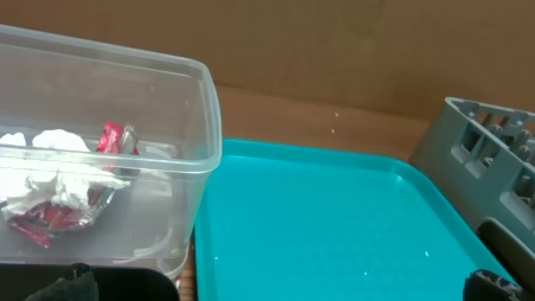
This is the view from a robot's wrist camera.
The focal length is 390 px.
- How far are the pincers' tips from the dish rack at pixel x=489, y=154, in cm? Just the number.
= 43.5
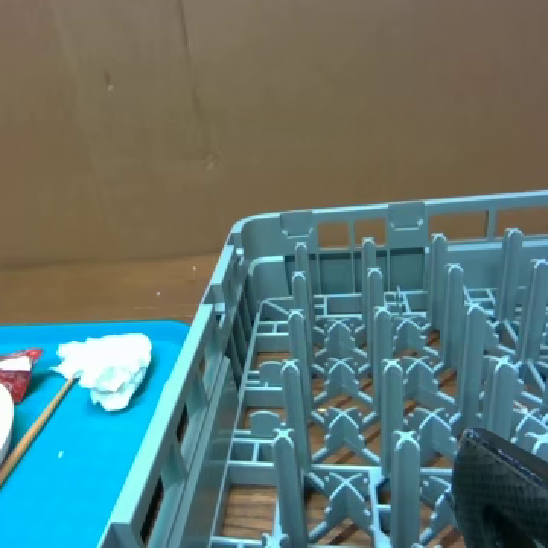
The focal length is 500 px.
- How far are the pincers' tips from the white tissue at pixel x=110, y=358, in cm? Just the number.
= 31.7
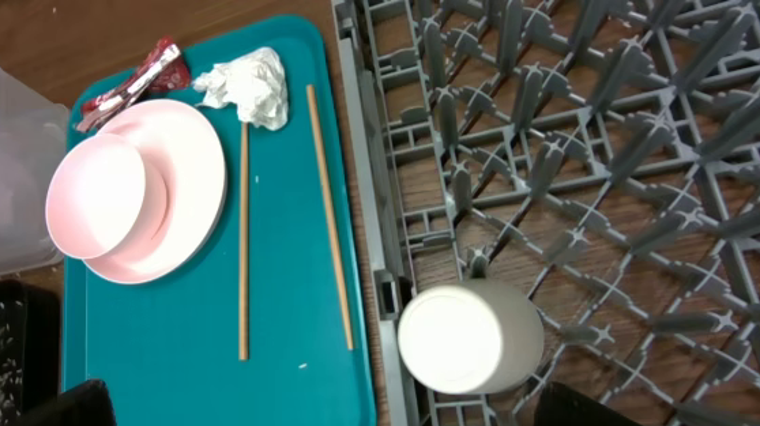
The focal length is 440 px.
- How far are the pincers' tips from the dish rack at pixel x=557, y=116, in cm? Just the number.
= 31.5
